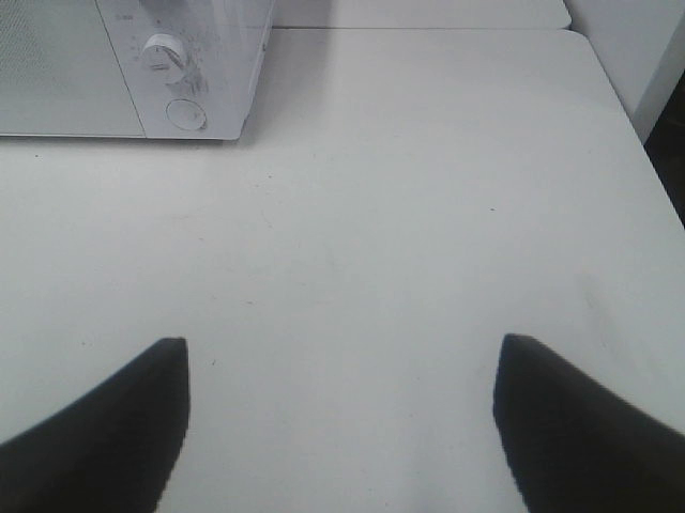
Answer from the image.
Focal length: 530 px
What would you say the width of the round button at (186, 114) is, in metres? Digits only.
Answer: 0.035
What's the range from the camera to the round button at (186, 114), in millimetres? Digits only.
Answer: 501
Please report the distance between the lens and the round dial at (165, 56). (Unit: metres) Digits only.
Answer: 0.436
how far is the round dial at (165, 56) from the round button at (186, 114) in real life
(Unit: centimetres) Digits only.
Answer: 7.3
